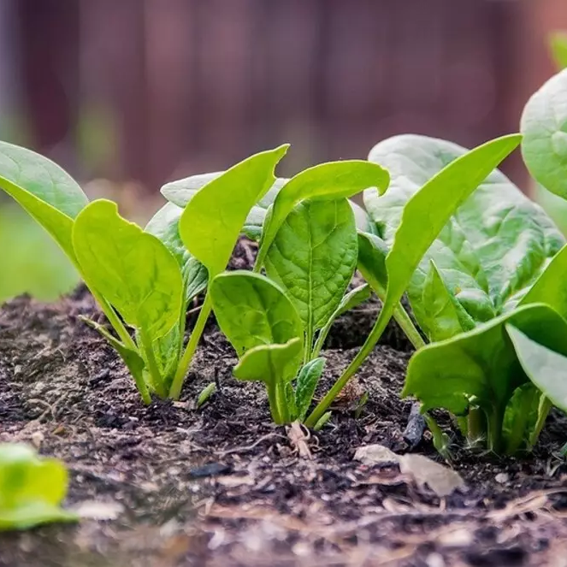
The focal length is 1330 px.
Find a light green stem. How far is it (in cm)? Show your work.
Pixel: (190, 349)
Edges: (172, 398), (210, 279)
Span in the image = sqrt((210 - 172)**2 + (398 - 279)**2) = 125 px
Actual span ~ 3.8 cm
Distance = focal length * actual span / span in the image = 1330 * 3.8 / 125 = 40.4 cm
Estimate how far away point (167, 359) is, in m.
0.411
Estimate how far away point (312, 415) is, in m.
0.400
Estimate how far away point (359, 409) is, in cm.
41.7
